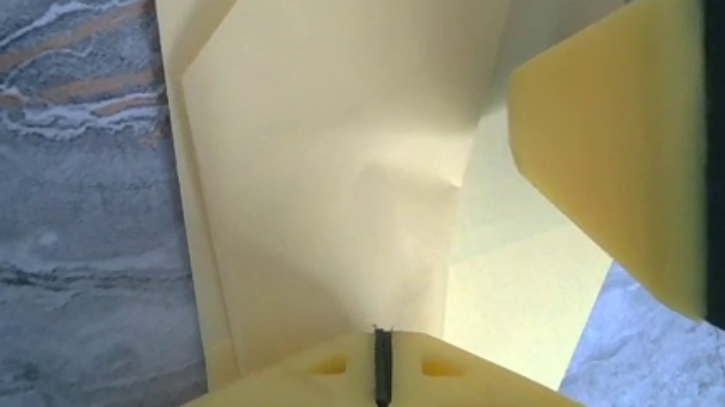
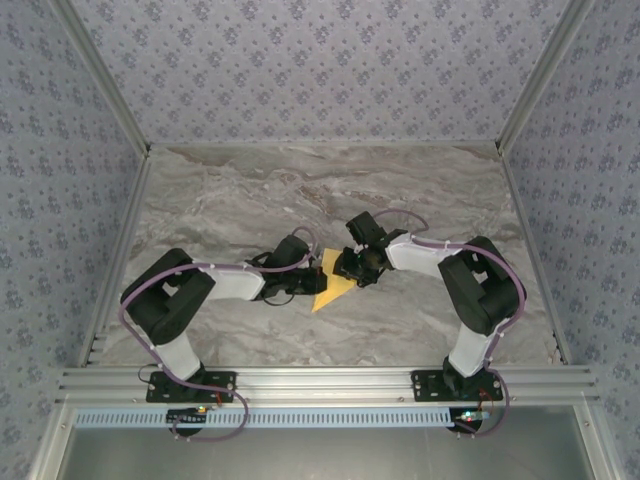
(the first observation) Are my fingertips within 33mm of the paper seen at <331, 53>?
no

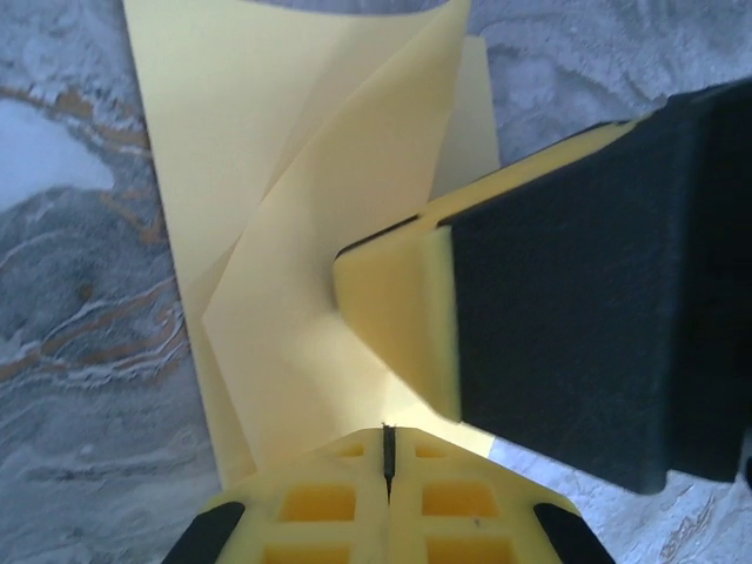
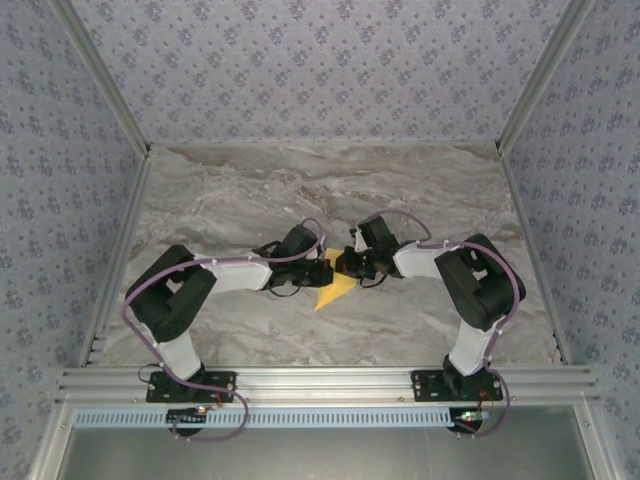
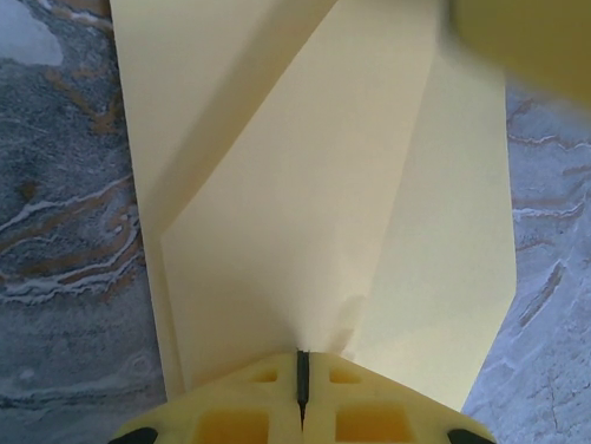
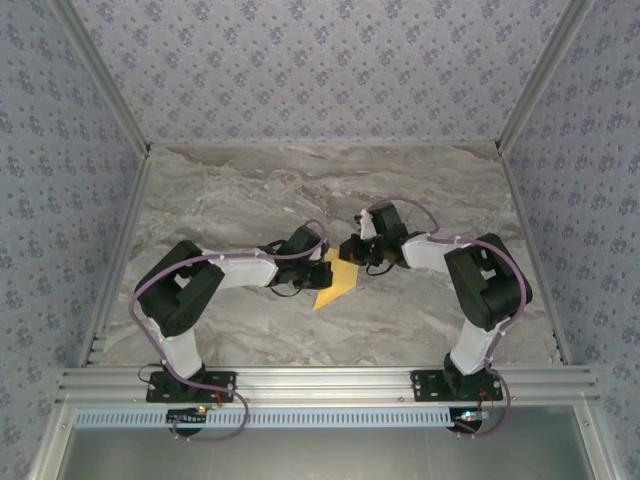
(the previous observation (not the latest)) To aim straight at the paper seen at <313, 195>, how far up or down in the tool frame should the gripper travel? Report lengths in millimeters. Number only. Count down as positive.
-34

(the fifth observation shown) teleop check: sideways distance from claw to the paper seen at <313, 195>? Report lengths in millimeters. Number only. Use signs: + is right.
+2

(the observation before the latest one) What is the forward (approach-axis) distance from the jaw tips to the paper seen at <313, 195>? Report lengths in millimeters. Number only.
16

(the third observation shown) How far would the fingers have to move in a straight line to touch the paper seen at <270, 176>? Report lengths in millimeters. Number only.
64

